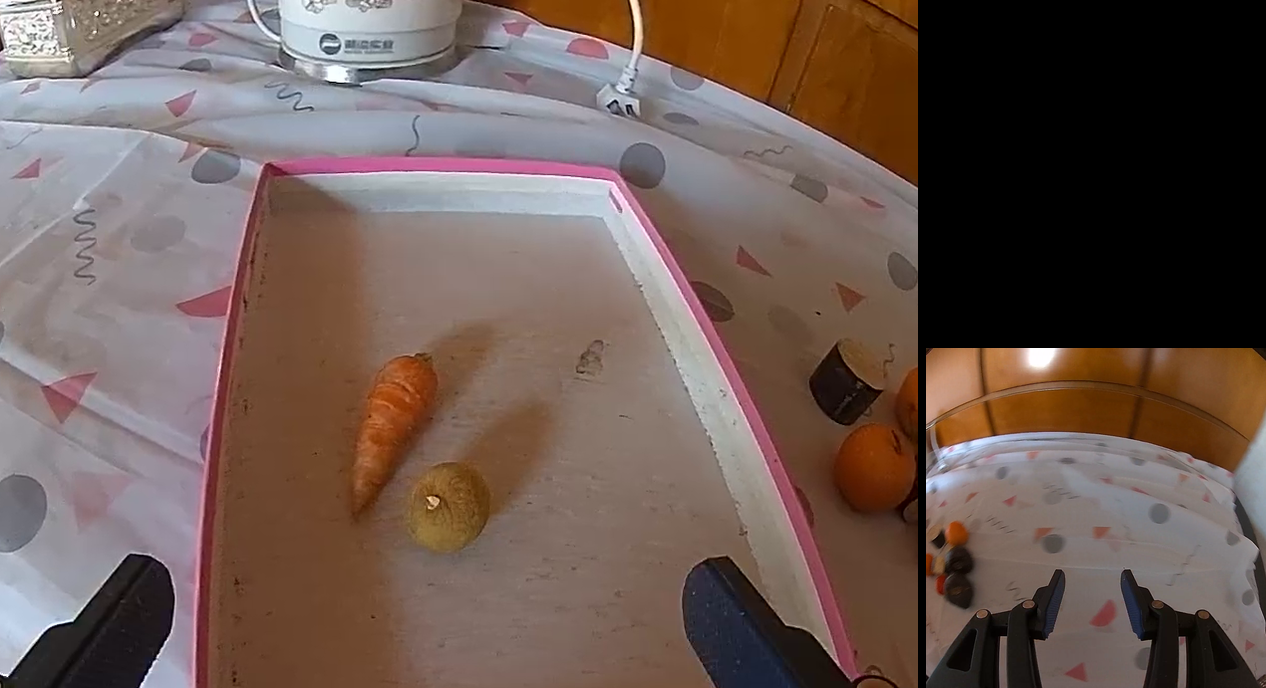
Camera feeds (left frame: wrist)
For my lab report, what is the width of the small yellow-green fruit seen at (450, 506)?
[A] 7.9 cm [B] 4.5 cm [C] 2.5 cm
[C]
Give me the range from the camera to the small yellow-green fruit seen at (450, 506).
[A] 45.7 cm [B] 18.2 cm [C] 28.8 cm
[B]
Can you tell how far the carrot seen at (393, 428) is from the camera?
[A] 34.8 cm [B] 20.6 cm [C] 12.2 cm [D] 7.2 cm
[B]
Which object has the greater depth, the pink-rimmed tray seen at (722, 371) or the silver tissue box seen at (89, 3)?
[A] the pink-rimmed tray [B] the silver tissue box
[B]
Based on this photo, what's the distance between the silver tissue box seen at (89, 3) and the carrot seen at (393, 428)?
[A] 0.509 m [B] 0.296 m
[A]
